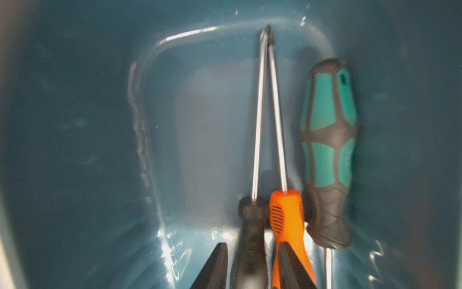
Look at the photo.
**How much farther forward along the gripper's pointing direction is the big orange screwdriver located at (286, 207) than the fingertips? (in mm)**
Approximately 13 millimeters.

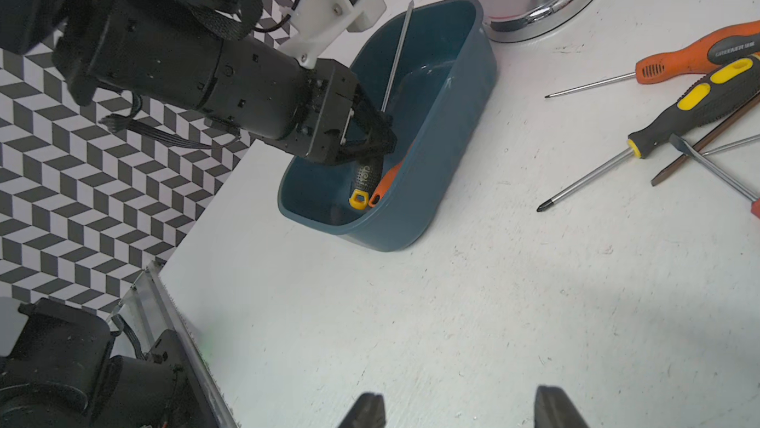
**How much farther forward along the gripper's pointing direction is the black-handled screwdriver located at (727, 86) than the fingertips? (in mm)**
Approximately 155 millimeters.

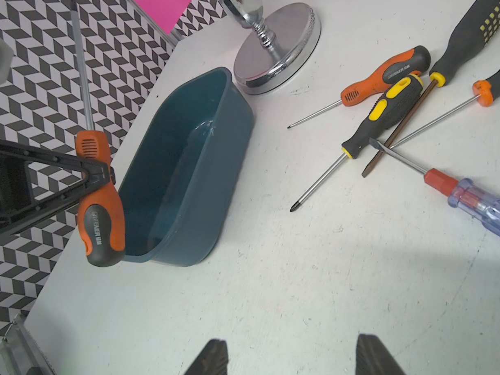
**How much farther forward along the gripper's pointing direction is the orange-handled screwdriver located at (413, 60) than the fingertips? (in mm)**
Approximately 192 millimeters.

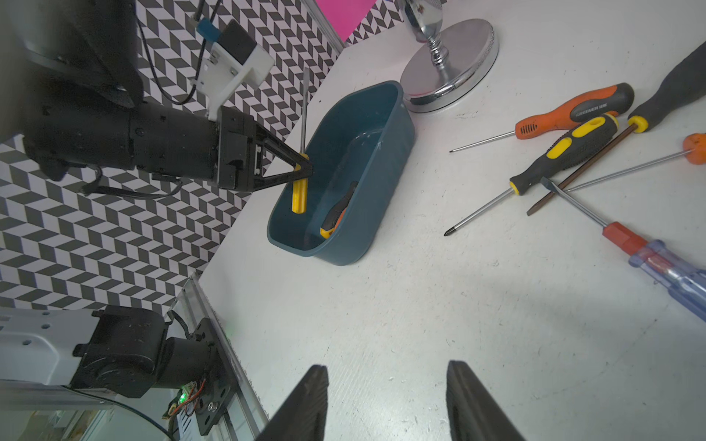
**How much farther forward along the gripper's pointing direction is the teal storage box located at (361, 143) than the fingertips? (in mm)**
Approximately 359 millimeters.

